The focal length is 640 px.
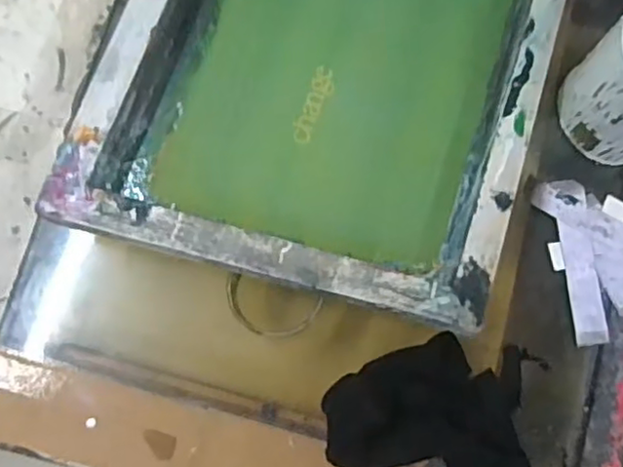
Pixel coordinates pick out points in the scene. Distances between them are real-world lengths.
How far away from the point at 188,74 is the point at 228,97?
0.04 m

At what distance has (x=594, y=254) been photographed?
1.909 ft

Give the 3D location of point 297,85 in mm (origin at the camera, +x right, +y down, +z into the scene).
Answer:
(-10, -134, 588)

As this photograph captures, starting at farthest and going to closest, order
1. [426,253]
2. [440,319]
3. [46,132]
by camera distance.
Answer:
1. [46,132]
2. [426,253]
3. [440,319]

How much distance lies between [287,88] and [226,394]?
0.920ft

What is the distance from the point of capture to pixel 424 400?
55.0 cm

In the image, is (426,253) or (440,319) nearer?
(440,319)

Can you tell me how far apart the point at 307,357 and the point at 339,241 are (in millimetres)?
114

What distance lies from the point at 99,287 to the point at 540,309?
406 mm

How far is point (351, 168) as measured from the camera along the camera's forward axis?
57.0 cm

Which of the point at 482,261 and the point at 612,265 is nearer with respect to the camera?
the point at 482,261

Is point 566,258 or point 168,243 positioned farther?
point 566,258

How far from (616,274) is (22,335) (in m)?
0.55

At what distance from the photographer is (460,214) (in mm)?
552

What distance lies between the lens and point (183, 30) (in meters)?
0.59

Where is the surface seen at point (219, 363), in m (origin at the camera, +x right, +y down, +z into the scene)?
(-0.079, 0.116, 0.573)

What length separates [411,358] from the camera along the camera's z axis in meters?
0.56

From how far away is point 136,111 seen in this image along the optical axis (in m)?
0.57

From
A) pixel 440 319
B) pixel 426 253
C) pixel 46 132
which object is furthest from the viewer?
pixel 46 132

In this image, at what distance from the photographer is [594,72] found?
0.53 meters

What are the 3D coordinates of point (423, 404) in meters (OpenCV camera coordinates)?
(0.101, 0.151, 0.550)

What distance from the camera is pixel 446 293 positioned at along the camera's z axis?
504mm

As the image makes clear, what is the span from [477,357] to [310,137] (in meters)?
0.27
